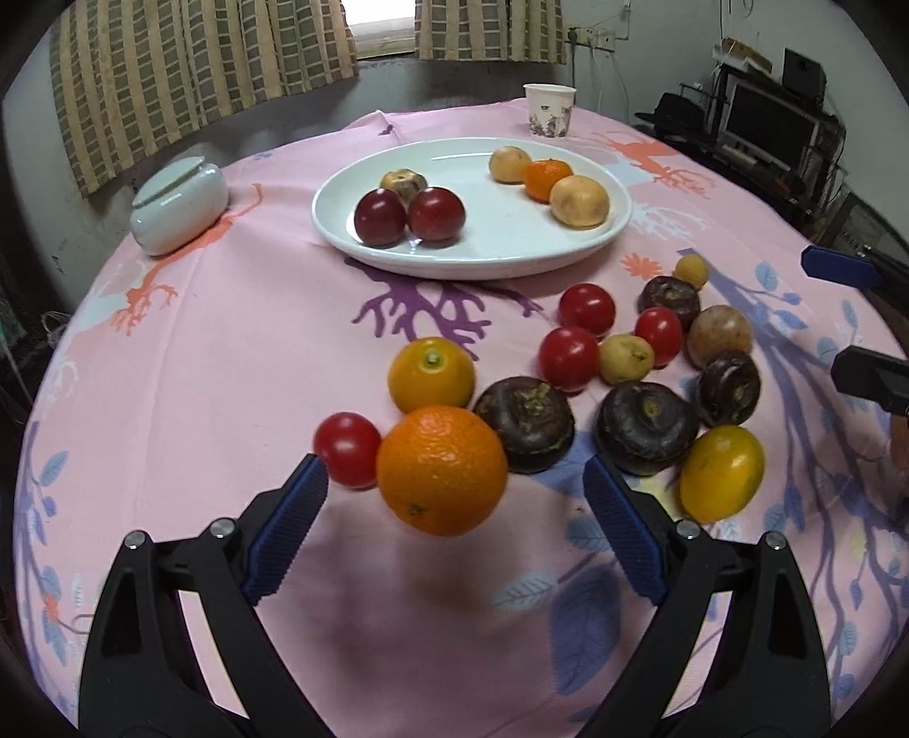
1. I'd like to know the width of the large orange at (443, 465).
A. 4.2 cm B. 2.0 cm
A.
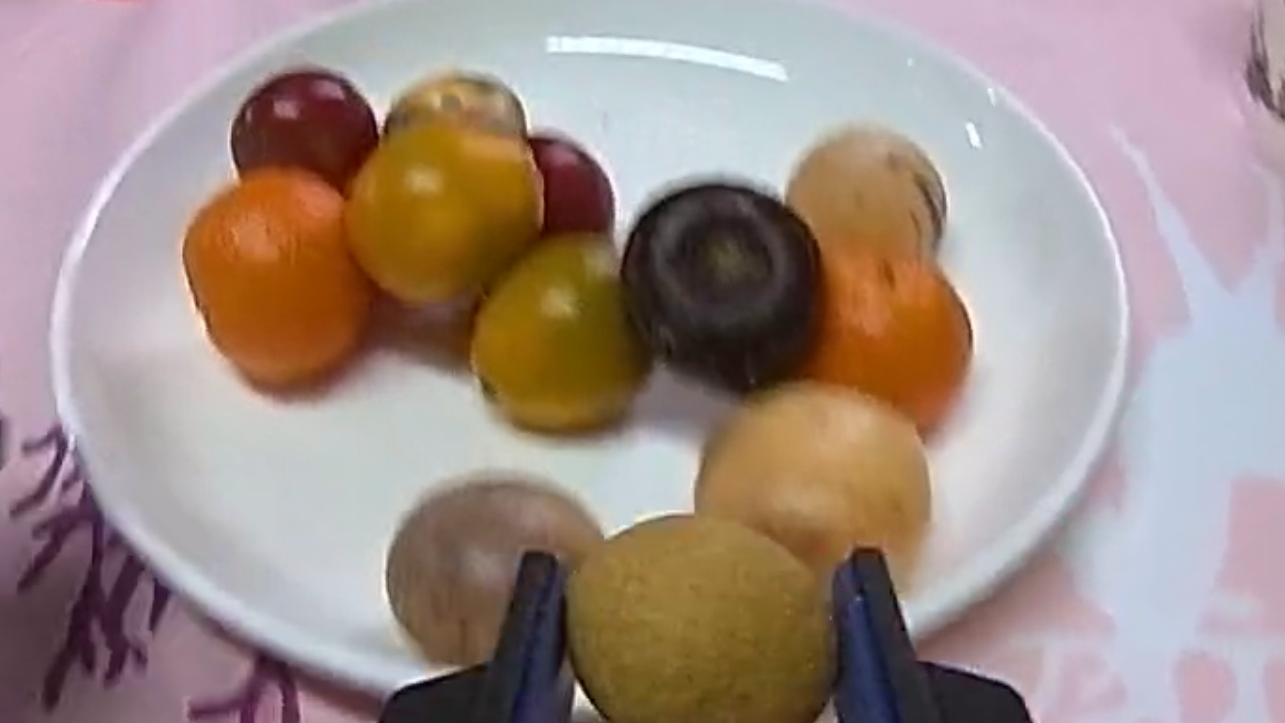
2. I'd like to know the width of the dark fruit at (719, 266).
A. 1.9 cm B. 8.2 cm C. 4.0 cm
C.
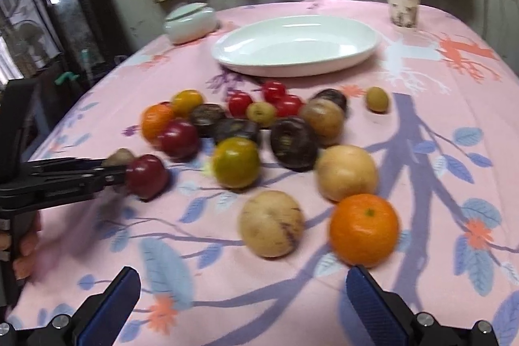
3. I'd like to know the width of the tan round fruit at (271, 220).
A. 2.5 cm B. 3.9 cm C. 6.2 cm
B.
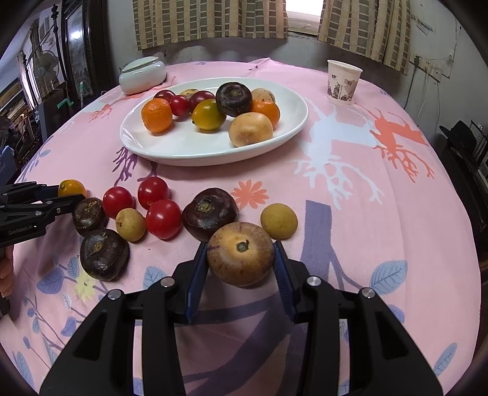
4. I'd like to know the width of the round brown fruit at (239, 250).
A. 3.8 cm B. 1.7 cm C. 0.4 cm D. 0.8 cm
A.
